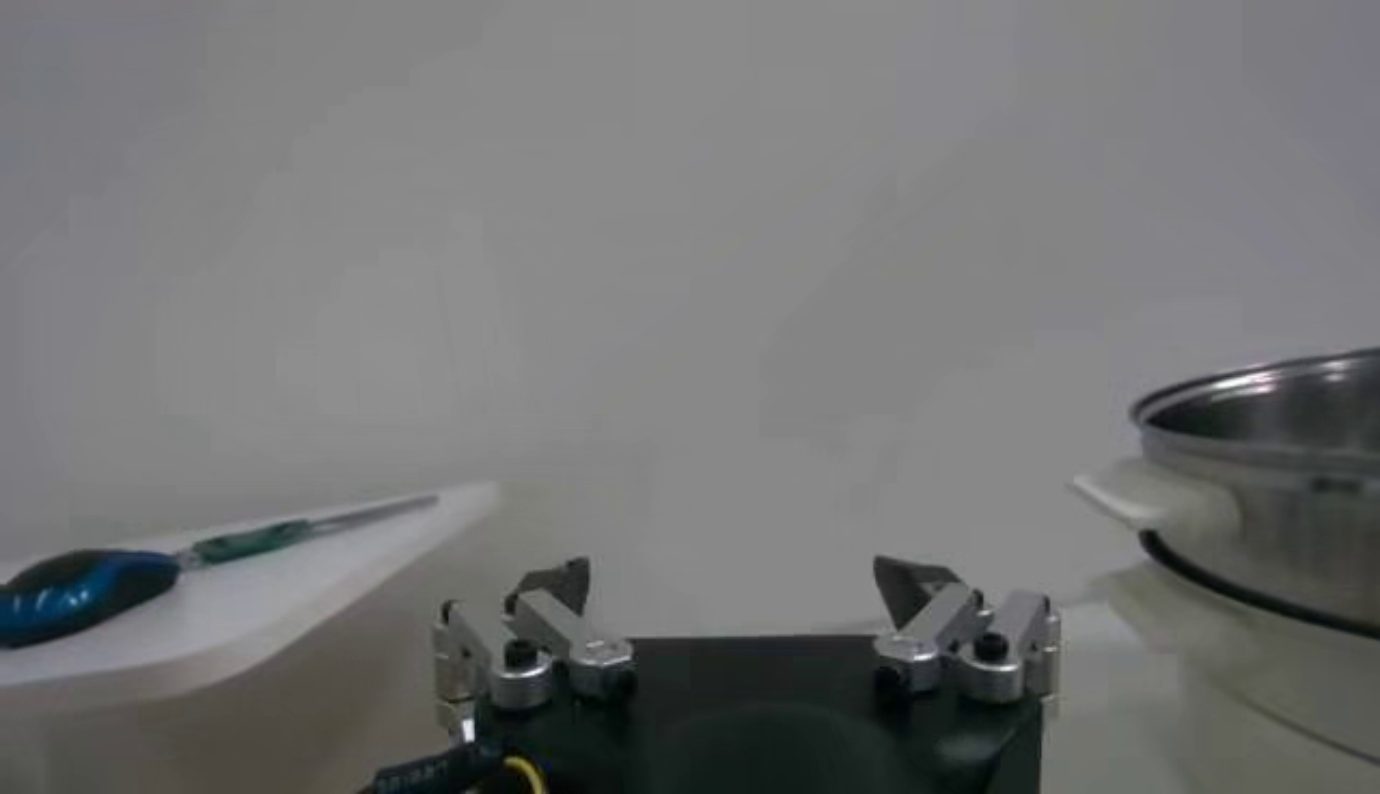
Depth to the handle at (1171, 503), please. Give it in meters.
=> 0.315
How long is the handle at (1171, 503) at its longest point? Give it in meters.
=> 0.075
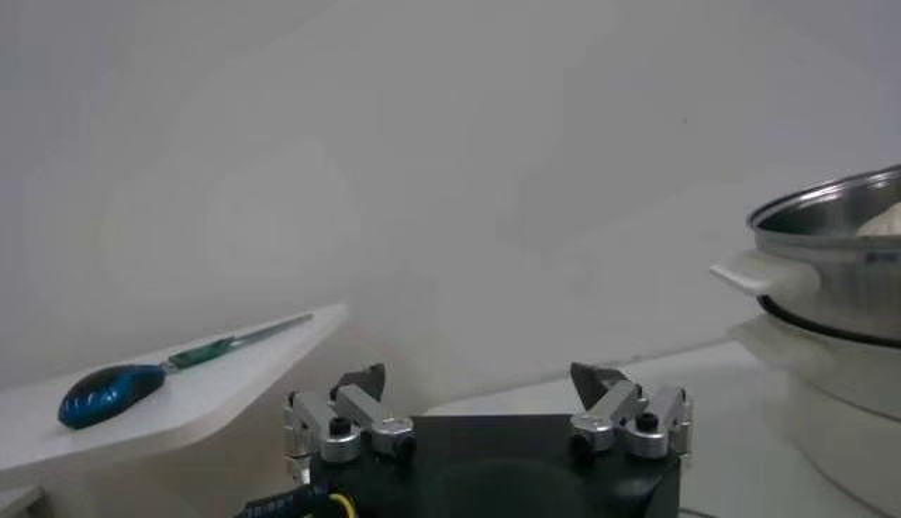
Depth to the mouse, please. Give it in meters.
=> 0.395
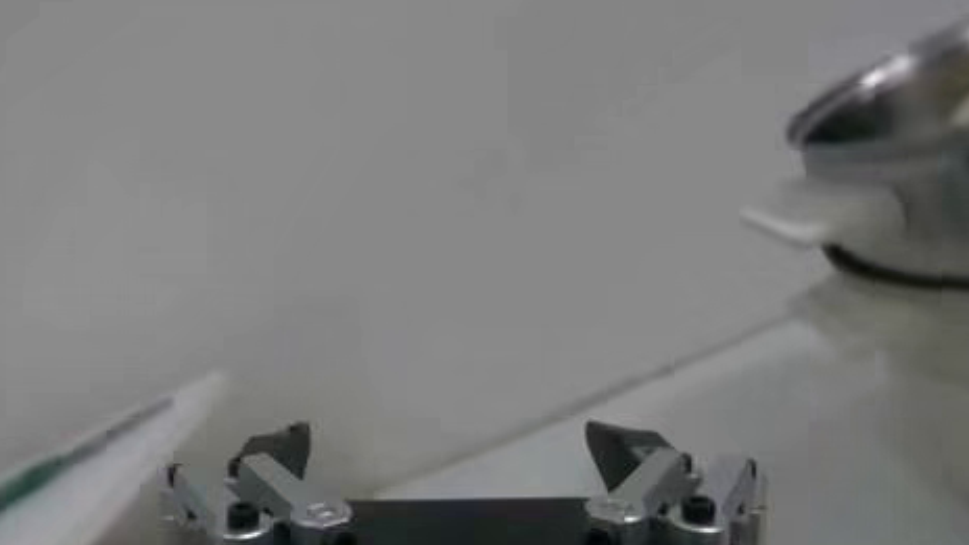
Depth to the handle at (817, 211), please. Give it in meters.
=> 0.324
